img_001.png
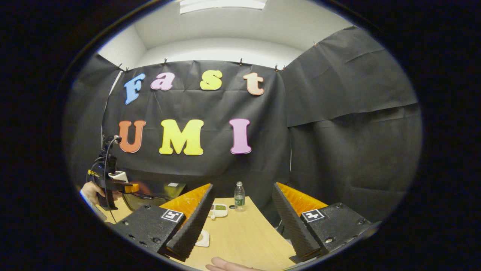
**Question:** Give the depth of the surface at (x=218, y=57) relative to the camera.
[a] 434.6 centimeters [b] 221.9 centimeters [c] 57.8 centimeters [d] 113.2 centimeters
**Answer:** [d] 113.2 centimeters

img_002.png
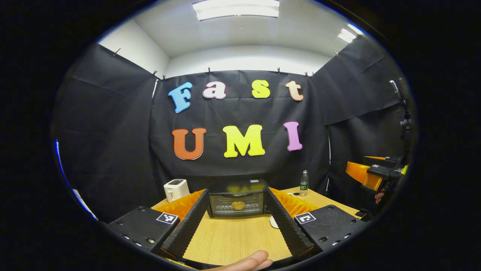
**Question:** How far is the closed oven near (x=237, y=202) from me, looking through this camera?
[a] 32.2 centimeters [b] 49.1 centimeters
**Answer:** [b] 49.1 centimeters

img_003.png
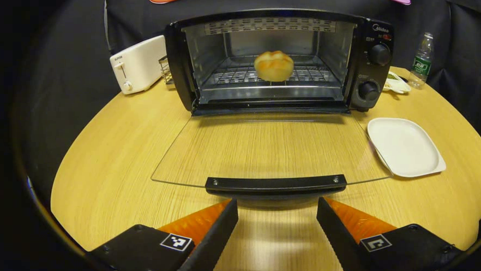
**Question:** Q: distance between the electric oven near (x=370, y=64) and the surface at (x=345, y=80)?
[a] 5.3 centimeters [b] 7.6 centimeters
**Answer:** [a] 5.3 centimeters

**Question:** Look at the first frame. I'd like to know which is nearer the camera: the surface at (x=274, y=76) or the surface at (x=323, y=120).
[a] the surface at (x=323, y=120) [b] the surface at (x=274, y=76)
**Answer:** [a] the surface at (x=323, y=120)

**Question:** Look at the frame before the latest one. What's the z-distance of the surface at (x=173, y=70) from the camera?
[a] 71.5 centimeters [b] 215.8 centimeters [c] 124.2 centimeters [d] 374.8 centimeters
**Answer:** [c] 124.2 centimeters

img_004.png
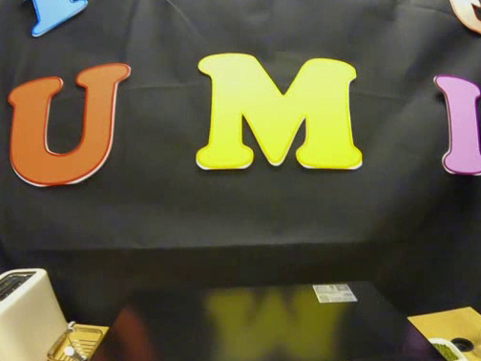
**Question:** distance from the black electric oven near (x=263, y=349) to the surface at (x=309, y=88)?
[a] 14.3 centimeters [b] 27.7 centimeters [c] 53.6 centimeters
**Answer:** [c] 53.6 centimeters

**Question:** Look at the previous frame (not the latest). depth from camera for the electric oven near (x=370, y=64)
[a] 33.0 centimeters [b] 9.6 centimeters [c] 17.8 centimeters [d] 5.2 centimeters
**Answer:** [c] 17.8 centimeters

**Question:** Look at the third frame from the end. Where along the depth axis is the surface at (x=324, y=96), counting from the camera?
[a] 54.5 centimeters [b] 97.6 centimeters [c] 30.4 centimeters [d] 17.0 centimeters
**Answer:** [b] 97.6 centimeters

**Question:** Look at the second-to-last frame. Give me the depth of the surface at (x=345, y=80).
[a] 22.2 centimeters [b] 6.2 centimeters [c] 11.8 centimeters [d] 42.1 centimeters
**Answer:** [a] 22.2 centimeters

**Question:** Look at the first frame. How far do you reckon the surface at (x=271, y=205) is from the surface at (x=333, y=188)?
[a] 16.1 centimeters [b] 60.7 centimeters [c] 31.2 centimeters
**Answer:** [b] 60.7 centimeters

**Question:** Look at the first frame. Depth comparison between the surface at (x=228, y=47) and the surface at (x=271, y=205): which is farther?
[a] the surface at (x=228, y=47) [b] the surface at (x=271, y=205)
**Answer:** [a] the surface at (x=228, y=47)

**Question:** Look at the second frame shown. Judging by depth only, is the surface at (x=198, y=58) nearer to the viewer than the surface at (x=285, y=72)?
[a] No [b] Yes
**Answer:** [a] No

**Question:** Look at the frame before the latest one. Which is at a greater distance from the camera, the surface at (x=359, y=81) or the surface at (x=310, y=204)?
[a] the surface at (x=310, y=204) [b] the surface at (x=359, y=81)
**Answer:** [b] the surface at (x=359, y=81)

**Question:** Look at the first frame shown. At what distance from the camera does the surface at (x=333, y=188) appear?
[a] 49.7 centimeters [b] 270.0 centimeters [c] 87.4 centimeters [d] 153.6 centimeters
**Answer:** [a] 49.7 centimeters

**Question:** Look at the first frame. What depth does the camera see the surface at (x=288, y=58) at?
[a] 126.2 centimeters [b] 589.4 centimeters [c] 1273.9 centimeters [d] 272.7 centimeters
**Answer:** [a] 126.2 centimeters

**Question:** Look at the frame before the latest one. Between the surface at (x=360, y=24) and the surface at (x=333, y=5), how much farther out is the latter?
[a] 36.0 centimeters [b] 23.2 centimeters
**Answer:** [b] 23.2 centimeters

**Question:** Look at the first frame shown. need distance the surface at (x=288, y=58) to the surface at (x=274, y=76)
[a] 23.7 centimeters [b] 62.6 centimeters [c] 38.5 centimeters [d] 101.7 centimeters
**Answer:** [b] 62.6 centimeters

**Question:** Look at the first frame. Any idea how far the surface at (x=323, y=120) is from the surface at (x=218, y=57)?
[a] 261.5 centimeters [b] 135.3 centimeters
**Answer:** [b] 135.3 centimeters

